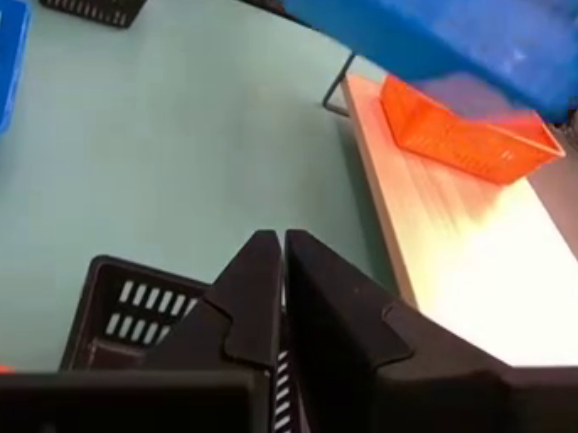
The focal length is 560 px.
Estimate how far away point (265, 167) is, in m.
0.46
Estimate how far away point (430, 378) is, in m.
0.05
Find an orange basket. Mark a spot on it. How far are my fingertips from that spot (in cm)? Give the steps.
Where the fingertips would meet: at (293, 263), depth ≈ 10.9 cm
Orange basket: at (497, 150), depth ≈ 47.9 cm
Forward = object depth − fingertip depth = 47.9 − 10.9 = 37.0 cm
Right of the fingertips ≈ 21.4 cm
Down from the fingertips ≈ -3.4 cm
Total distance = √(forward² + right² + down²) = √(37.0² + 21.4² + (-3.4)²) = 42.9 cm
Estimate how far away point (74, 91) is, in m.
0.43
